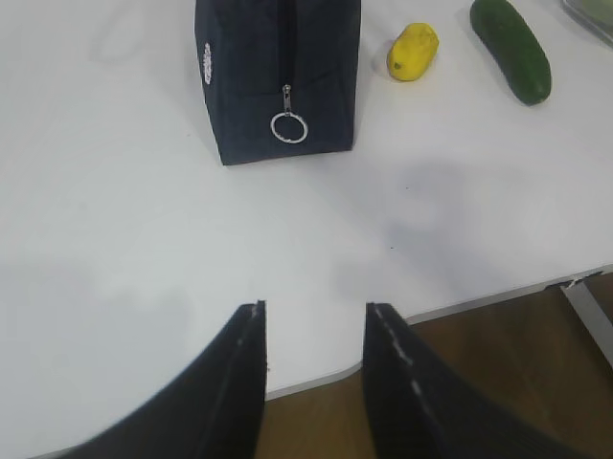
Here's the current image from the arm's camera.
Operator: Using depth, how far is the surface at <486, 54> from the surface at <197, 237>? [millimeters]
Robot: 366
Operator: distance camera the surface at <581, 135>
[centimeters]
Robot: 44.3
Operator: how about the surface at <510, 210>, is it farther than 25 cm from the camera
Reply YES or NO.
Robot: YES.
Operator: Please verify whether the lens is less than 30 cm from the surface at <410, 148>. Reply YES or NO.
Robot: NO.
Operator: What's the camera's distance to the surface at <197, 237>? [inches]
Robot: 15.4
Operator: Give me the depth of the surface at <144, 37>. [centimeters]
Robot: 55.0
